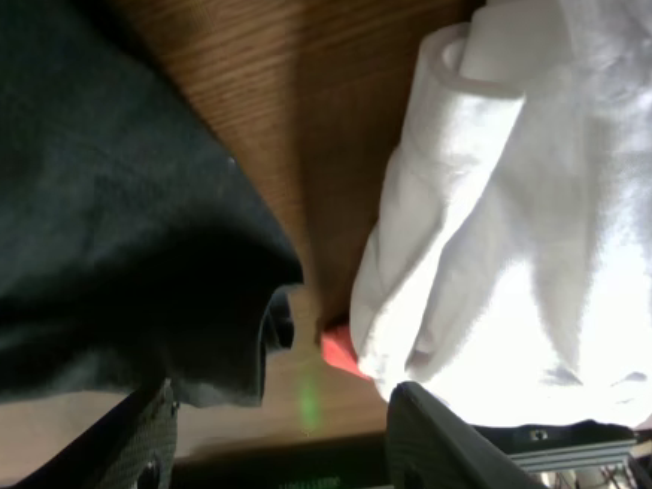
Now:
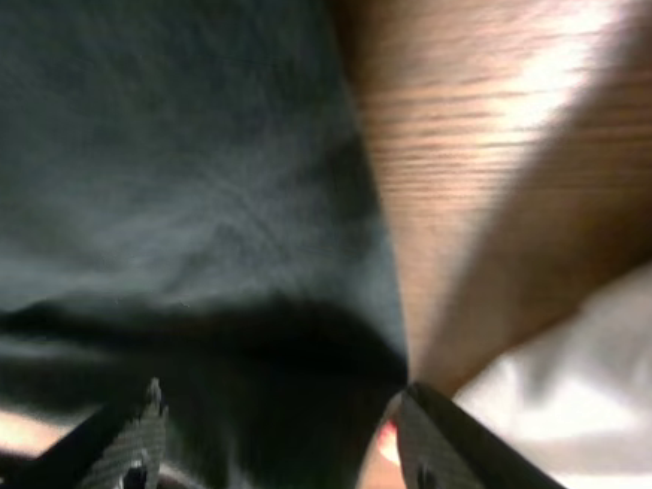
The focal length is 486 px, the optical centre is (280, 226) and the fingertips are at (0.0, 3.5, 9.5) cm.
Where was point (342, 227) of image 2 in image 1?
[191, 157]
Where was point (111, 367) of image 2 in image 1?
[69, 333]
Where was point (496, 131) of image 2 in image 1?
[263, 58]
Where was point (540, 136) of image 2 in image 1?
[291, 54]
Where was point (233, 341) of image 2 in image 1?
[151, 276]
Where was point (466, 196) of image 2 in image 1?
[271, 113]
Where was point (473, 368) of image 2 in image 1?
[357, 260]
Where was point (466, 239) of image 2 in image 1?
[290, 147]
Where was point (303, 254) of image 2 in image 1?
[173, 187]
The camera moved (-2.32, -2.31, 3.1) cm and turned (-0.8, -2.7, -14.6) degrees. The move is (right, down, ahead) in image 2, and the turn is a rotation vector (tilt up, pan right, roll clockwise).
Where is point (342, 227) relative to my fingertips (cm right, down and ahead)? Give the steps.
In image 1: (191, 157)
Lens distortion: small
With the camera's turn undone = (191, 157) rotated by (0.8, 2.7, 14.6) degrees = (235, 133)
Parallax in x = 235 - 342 = -107 px
Pixels from centre = 235 - 280 = -45 px
Depth = (focal length × move right - pixels from centre × move ahead) / parallax = (486 × (-2.32) - (-45) × 3.1) / (-107) = (-1127.52 - (-139.5)) / (-107) = -988.02 / (-107) = 9.2 cm
Right of the camera = (x - centre x) × depth / focal length = (342 - 280) × 9.2 / 486 = 1.2 cm
Down from the camera = (y - centre y) × depth / focal length = (227 - 226) × 9.2 / 486 = 0.0 cm
From the fingertips = (right, down, depth) - fingertips = (1.2, 0.0, 9.2) - (0.0, 3.5, 9.5) = (1.2, -3.5, -0.3) cm
Between the fingers? no
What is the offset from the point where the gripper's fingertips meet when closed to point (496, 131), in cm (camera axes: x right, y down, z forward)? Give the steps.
In image 1: (263, 58)
Lens distortion: small
With the camera's turn undone = (263, 58) rotated by (0.8, 2.7, 14.6) degrees = (330, 54)
Parallax in x = 330 - 496 = -166 px
Pixels from centre = 330 - 280 = 50 px
Depth = (focal length × move right - pixels from centre × move ahead) / parallax = (486 × (-2.32) - 50 × 3.1) / (-166) = (-1127.52 - 155) / (-166) = -1282.52 / (-166) = 7.7 cm
Right of the camera = (x - centre x) × depth / focal length = (496 - 280) × 7.7 / 486 = 3.4 cm
Down from the camera = (y - centre y) × depth / focal length = (131 - 226) × 7.7 / 486 = -1.5 cm
From the fingertips = (right, down, depth) - fingertips = (3.4, -1.5, 7.7) - (0.0, 3.5, 9.5) = (3.4, -5.0, -1.8) cm
Between the fingers? no
